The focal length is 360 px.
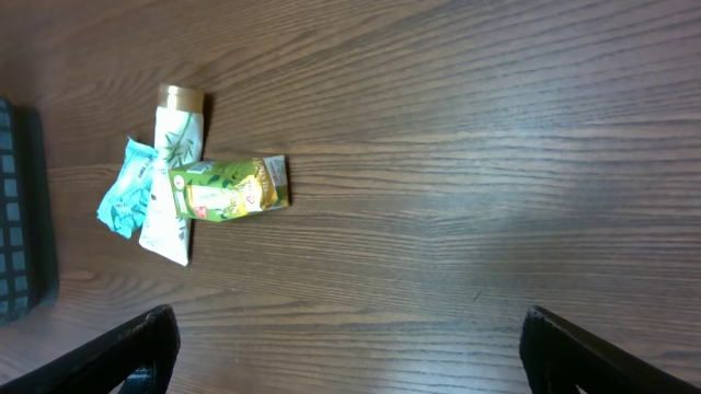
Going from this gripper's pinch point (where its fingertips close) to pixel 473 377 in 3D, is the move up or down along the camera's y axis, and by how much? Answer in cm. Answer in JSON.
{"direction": "down", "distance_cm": 12.2}

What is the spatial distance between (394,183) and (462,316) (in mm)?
132

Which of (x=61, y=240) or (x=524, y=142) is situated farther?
(x=61, y=240)

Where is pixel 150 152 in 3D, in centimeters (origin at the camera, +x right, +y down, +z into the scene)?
(-25.0, -5.4, 45.0)

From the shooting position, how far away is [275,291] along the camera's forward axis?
390mm

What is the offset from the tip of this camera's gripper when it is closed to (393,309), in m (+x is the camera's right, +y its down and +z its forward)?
(0.044, 0.072, 0.238)

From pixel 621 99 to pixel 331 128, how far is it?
0.24 metres

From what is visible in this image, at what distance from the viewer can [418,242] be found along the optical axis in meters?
0.32

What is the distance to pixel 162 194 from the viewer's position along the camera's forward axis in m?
0.41

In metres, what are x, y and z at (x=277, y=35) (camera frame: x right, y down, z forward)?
(-0.076, -0.174, 0.386)

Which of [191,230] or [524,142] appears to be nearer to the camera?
[524,142]

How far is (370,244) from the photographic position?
0.34 meters

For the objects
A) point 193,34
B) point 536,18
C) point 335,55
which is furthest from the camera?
point 193,34

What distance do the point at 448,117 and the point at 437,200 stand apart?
7.4 centimetres

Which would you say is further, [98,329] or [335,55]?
[98,329]

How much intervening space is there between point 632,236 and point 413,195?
0.17 metres

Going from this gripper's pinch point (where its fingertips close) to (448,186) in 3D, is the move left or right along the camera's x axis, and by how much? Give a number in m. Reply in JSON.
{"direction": "right", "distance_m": 0.089}

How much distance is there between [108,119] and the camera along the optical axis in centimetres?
51.2

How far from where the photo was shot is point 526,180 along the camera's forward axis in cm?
28.5

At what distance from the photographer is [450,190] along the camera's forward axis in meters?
0.31

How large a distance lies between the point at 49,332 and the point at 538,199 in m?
0.74

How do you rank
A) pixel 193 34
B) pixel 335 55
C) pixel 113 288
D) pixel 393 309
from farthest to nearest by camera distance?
1. pixel 113 288
2. pixel 193 34
3. pixel 335 55
4. pixel 393 309

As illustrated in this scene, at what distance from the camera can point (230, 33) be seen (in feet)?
1.36

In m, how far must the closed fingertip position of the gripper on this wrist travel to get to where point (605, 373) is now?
0.06

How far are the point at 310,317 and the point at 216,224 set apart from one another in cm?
16.0

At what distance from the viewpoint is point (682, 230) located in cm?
24.5

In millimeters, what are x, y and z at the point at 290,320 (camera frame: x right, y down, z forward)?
(-61, 135, 382)
